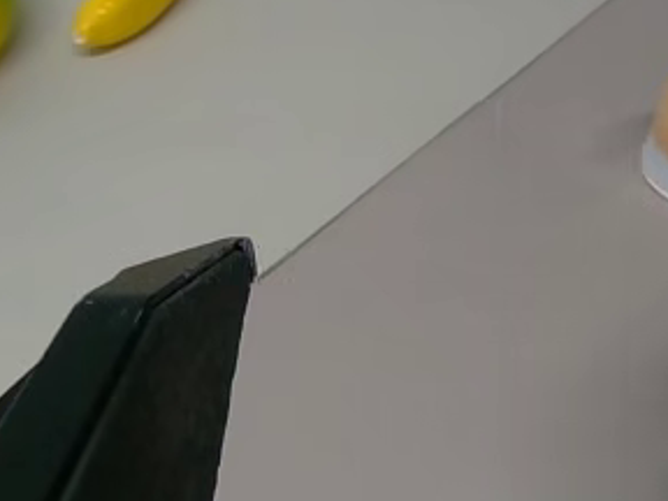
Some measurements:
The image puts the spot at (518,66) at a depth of 49 centimetres.
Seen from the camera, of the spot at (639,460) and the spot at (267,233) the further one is the spot at (267,233).
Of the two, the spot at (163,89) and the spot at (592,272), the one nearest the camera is the spot at (592,272).
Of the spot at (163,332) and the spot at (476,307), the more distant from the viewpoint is the spot at (476,307).
